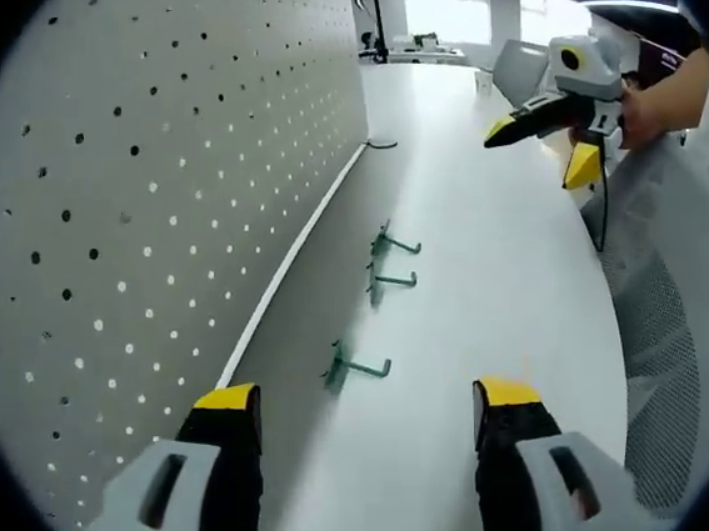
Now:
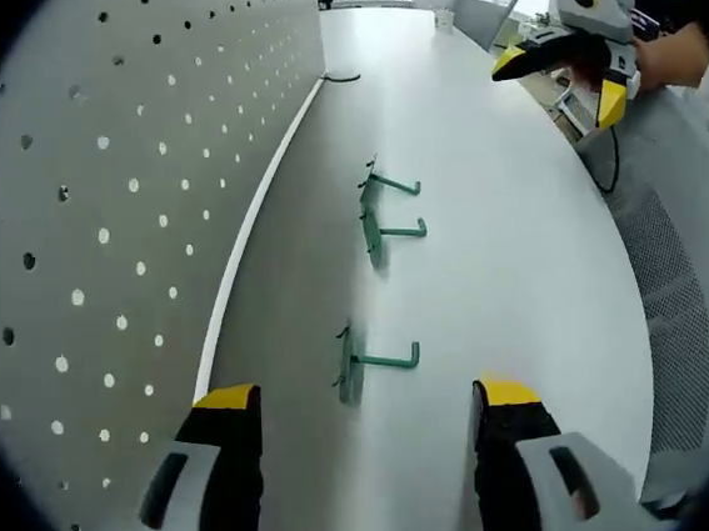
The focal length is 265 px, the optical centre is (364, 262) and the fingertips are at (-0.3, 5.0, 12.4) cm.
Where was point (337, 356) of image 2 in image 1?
[330, 358]
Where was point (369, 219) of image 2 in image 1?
[372, 269]
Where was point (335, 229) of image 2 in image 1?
[348, 272]
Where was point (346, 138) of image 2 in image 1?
[371, 205]
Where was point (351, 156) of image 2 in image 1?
[371, 220]
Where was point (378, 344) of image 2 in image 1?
[361, 355]
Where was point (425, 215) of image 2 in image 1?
[419, 270]
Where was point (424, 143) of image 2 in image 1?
[435, 210]
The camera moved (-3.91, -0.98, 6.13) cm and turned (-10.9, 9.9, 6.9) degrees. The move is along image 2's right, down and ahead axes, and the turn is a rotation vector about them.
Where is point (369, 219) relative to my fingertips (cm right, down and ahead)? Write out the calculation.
In image 1: (372, 269)
Lens distortion: small
Without the rotation = (372, 269) rotated by (10.9, -9.9, -6.9) degrees = (323, 220)
Shift in x = 323 - 369 = -46 px
Pixels from centre = 323 - 364 = -41 px
Depth = (focal length · move right - pixels from centre · move ahead) / shift = (265 · (-3.91) - (-41) · 6.13) / (-46) = (-1036.15 - (-251.33)) / (-46) = -784.82 / (-46) = 17.1 cm
Right of the camera = (x - centre x) · depth / focal length = (369 - 364) · 17.1 / 265 = 0.3 cm
Down from the camera = (y - centre y) · depth / focal length = (219 - 262) · 17.1 / 265 = -2.8 cm
Offset = (right, down, depth) - fingertips = (0.3, -2.8, 17.1) - (-0.3, 5.0, 12.4) = (0.6, -7.8, 4.7) cm
Between the fingers? no
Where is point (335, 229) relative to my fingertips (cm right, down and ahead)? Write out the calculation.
In image 1: (348, 272)
Lens distortion: small
Without the rotation = (348, 272) rotated by (10.9, -9.9, -6.9) degrees = (299, 226)
Shift in x = 299 - 335 = -36 px
Pixels from centre = 299 - 364 = -65 px
Depth = (focal length · move right - pixels from centre · move ahead) / shift = (265 · (-3.91) - (-65) · 6.13) / (-36) = (-1036.15 - (-398.45)) / (-36) = -637.7 / (-36) = 17.7 cm
Right of the camera = (x - centre x) · depth / focal length = (335 - 364) · 17.7 / 265 = -1.9 cm
Down from the camera = (y - centre y) · depth / focal length = (229 - 262) · 17.7 / 265 = -2.2 cm
Offset = (right, down, depth) - fingertips = (-1.9, -2.2, 17.7) - (-0.3, 5.0, 12.4) = (-1.6, -7.2, 5.3) cm
Between the fingers? no
